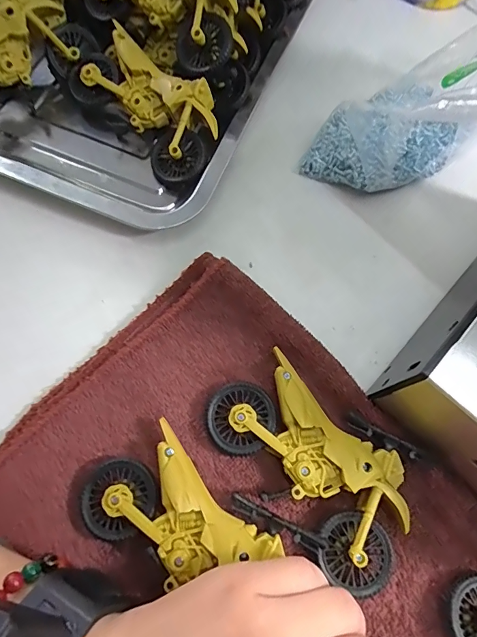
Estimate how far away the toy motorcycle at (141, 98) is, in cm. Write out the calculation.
Opposite edges: (113, 20), (215, 140)
Real size ≈ 10.6 cm
Size in the image = √((215 - 113)² + (140 - 20)²) = 157 px
Focal length ≈ 400 px
Depth = focal length · real size / size in the image = 400 · 10.6 / 157 = 27.0 cm
